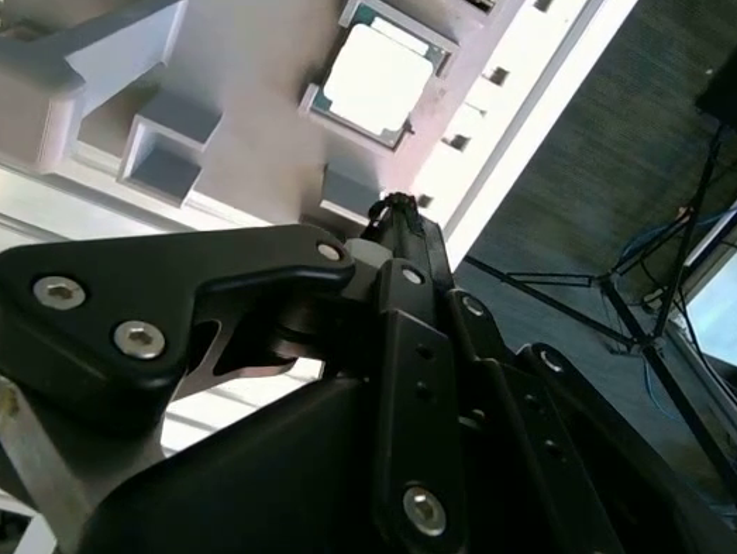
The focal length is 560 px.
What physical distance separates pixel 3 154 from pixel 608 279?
1.227 meters

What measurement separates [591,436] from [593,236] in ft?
4.265

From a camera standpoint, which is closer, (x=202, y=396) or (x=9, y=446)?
(x=9, y=446)

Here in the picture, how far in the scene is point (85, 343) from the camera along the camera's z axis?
7.1 centimetres

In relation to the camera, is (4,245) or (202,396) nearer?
(4,245)

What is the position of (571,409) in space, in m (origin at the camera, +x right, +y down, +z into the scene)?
(0.040, 0.026, 0.109)

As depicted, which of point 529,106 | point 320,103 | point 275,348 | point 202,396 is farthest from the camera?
point 202,396

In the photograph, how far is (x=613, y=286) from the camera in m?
1.194

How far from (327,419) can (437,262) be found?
0.077m

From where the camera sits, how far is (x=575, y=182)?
1.226 metres

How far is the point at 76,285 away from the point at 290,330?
4.6 cm

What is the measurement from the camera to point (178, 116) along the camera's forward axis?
10.54 inches

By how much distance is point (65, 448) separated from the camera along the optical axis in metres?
0.069

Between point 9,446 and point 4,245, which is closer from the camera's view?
point 9,446

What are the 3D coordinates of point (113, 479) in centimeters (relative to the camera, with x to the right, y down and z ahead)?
(-3.1, 2.5, 6.8)

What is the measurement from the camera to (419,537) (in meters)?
0.063

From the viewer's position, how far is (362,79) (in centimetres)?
26.6

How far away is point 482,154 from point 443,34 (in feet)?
0.239

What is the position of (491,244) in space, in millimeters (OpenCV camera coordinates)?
(287, -76, 1310)

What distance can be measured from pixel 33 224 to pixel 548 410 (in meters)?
0.334

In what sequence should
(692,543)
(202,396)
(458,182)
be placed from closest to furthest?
(692,543)
(458,182)
(202,396)

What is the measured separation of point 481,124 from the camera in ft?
0.991

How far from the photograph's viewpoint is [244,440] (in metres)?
0.073
